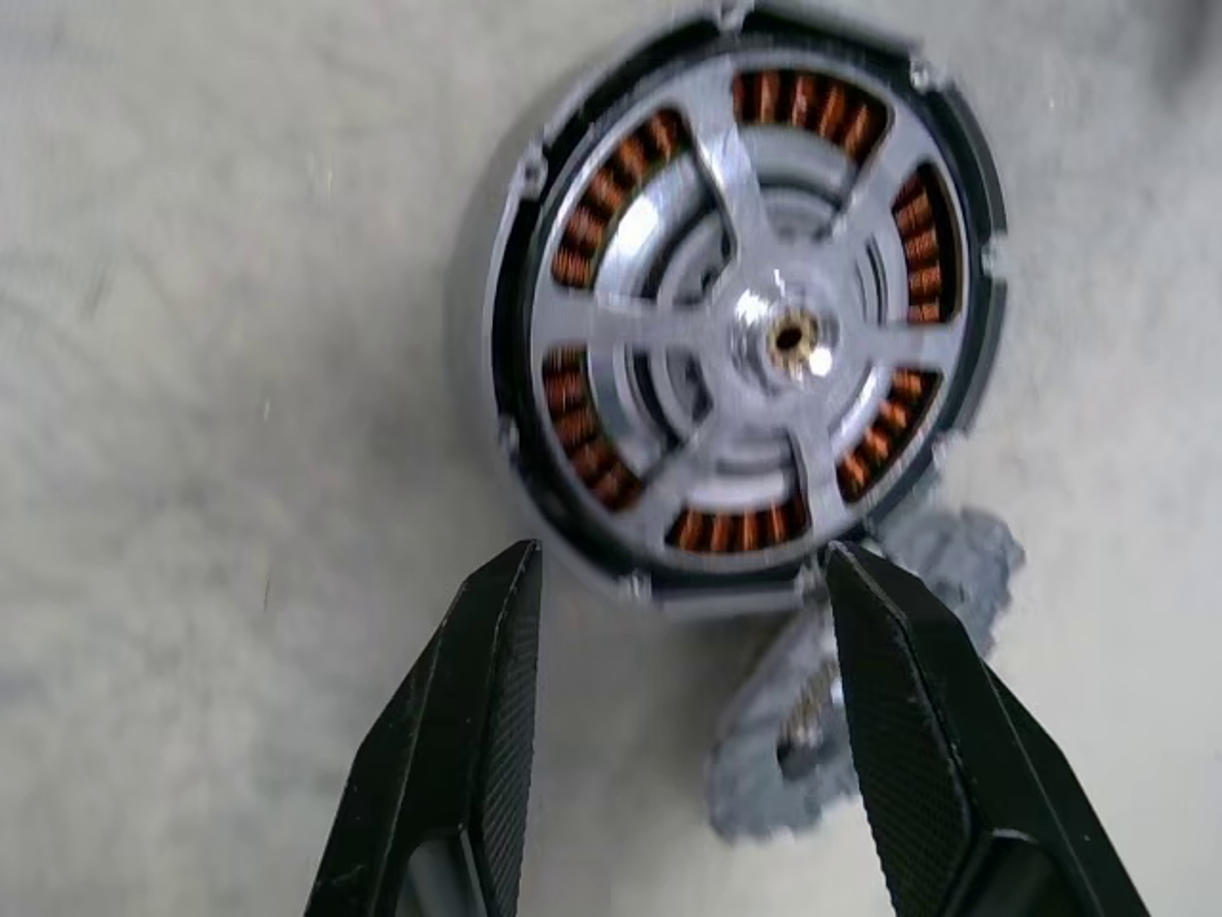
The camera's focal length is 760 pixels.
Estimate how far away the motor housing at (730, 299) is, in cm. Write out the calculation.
Actual size ≈ 9.4 cm
Edge pixels: (528, 495), (954, 84)
Apparent size = √((954 − 528)² + (495 − 84)²) = 592 px
Distance = focal length × actual size ÷ apparent size = 760 × 9.4 ÷ 592 = 12.1 cm
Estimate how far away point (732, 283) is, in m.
0.112
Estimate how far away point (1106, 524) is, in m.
0.189
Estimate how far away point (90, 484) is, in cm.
10.2
